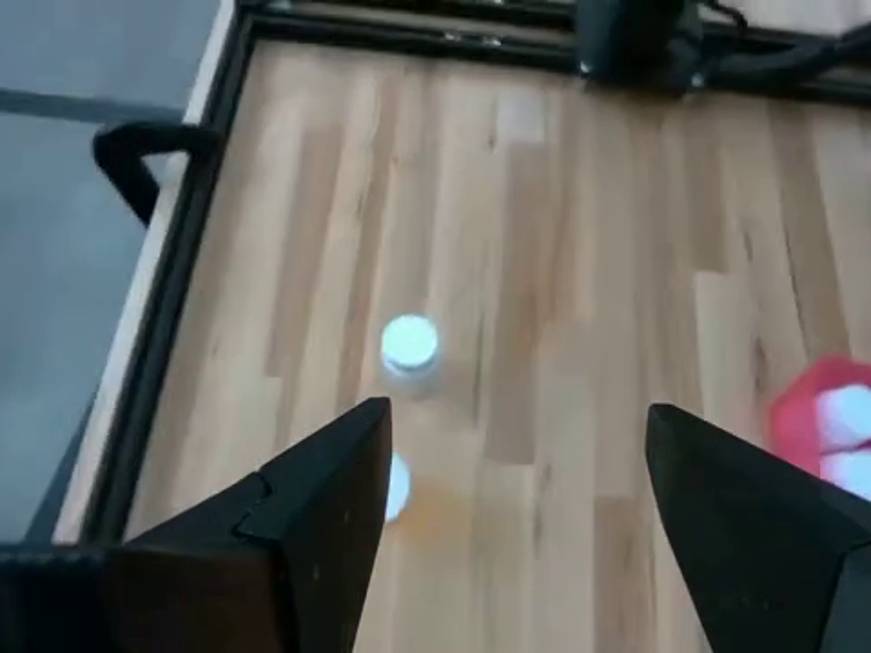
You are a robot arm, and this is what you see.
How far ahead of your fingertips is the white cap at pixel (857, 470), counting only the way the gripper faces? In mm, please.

226 mm

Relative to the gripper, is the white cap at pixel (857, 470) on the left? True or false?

False

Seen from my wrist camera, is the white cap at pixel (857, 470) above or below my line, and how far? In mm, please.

157 mm down

